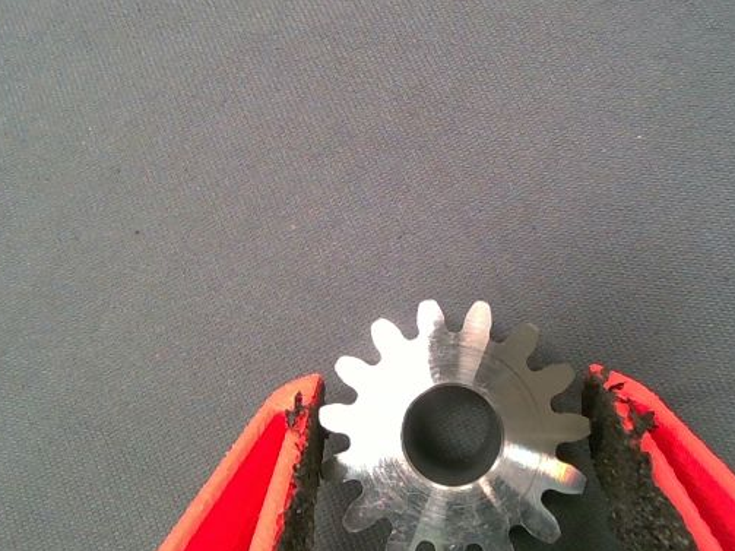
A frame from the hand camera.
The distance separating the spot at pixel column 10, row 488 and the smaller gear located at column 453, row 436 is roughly 91 mm.
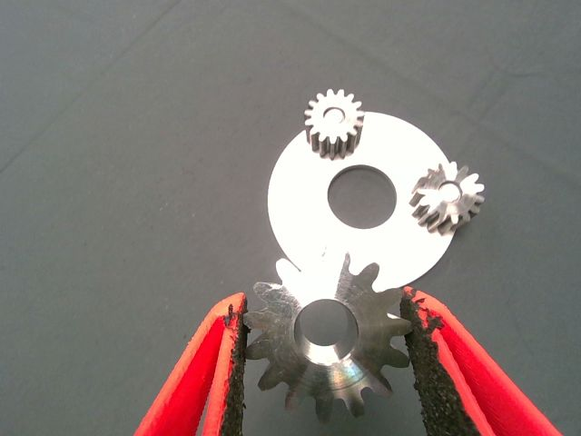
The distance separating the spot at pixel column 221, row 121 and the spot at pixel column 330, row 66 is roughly 105 mm.
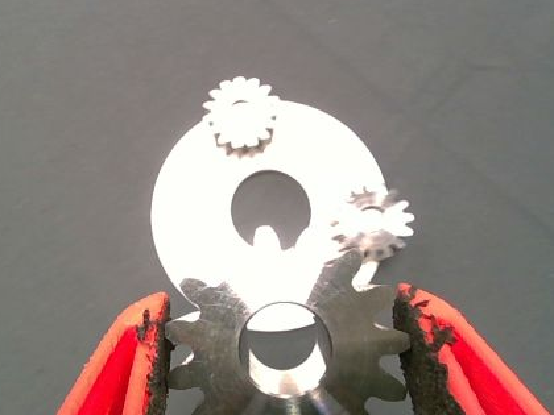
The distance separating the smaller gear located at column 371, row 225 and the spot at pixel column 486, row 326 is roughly 95 mm.
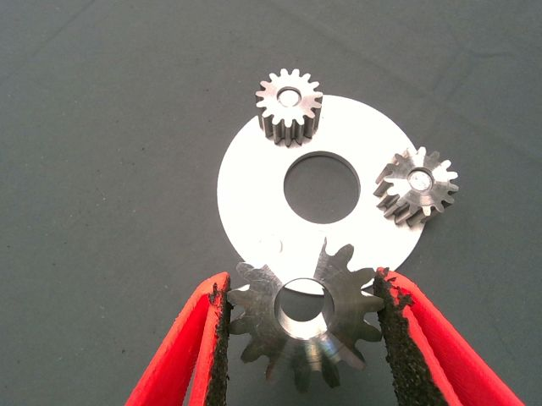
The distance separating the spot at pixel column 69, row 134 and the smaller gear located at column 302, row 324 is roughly 234 mm.
